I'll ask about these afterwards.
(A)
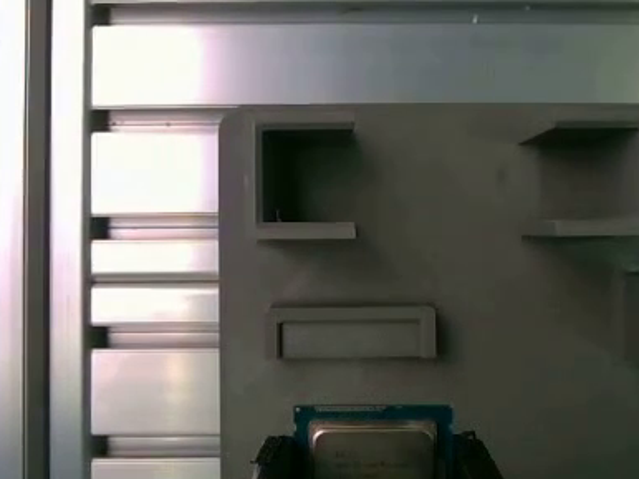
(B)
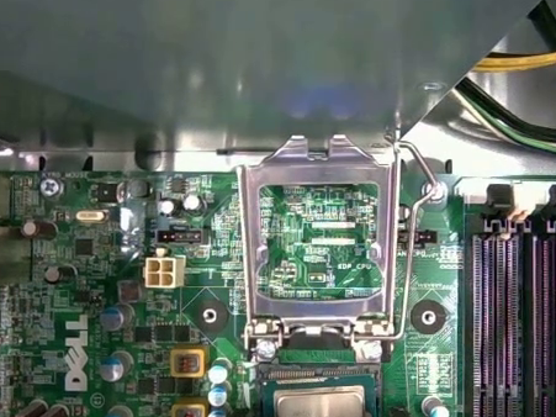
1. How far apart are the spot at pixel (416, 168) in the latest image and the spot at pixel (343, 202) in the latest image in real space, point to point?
28 millimeters
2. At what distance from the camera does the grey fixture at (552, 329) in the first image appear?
235 millimeters
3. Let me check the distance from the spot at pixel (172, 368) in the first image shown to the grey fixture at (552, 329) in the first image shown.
138 millimeters
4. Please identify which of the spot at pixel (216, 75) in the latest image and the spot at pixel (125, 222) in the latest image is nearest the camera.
the spot at pixel (216, 75) in the latest image
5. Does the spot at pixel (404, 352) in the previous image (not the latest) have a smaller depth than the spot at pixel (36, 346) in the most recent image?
nope
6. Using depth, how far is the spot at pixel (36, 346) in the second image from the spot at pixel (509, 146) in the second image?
182 millimeters
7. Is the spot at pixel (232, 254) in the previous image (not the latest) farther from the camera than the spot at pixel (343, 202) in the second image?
yep
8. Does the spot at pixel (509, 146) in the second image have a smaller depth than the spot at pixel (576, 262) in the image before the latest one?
yep
